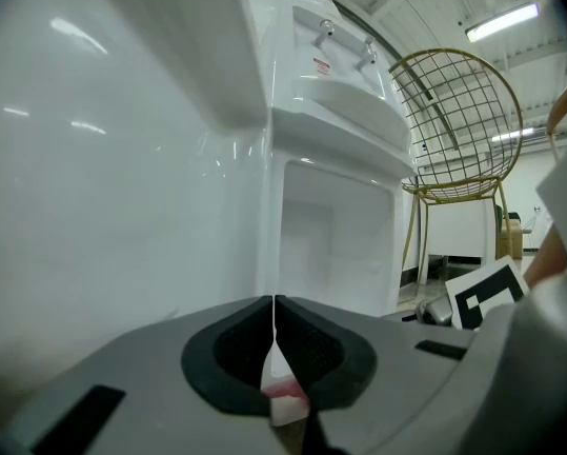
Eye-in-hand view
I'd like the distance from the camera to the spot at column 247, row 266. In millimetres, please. 118
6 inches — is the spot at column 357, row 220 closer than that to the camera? No.
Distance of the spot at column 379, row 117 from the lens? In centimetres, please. 15.9
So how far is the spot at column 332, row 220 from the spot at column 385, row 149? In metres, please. 0.232
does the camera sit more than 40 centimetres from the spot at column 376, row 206 No.
